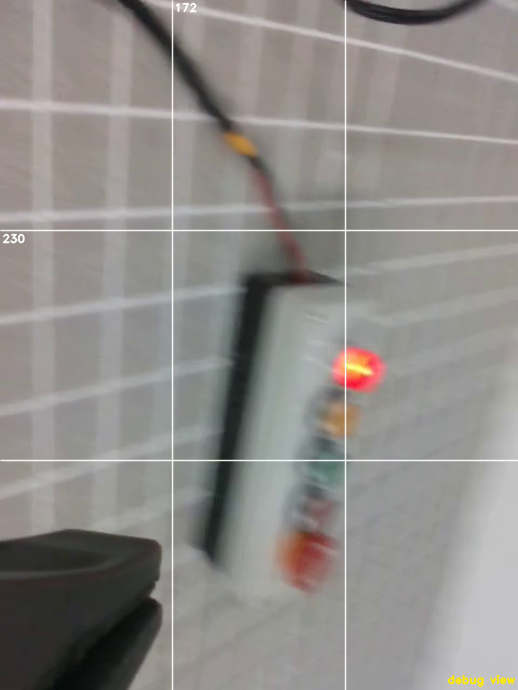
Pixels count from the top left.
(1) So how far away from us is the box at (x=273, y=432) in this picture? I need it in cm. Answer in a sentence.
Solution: From the look of it, the box at (x=273, y=432) is 38 centimetres from the camera.
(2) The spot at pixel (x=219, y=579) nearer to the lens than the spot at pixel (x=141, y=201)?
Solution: no
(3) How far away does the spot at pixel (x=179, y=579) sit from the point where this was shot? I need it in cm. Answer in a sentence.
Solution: The spot at pixel (x=179, y=579) appears at a camera distance of 45 centimetres.
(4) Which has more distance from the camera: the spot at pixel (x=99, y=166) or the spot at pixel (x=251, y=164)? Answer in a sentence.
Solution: Seen from the camera, of the spot at pixel (x=251, y=164) and the spot at pixel (x=99, y=166) the further one is the spot at pixel (x=251, y=164).
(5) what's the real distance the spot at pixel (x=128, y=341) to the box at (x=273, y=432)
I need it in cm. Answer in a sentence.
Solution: A straight line from the spot at pixel (x=128, y=341) to the box at (x=273, y=432) would be 10 centimetres long.
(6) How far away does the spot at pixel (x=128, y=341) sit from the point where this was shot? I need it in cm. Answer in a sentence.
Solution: The picture puts the spot at pixel (x=128, y=341) at a depth of 36 centimetres.
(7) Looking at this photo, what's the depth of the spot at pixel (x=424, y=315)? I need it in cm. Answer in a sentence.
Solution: In this image, the depth of the spot at pixel (x=424, y=315) is roughly 56 centimetres.
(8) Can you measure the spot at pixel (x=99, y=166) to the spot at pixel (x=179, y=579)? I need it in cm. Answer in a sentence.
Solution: The vector from the spot at pixel (x=99, y=166) to the spot at pixel (x=179, y=579) has a length of 29 centimetres.
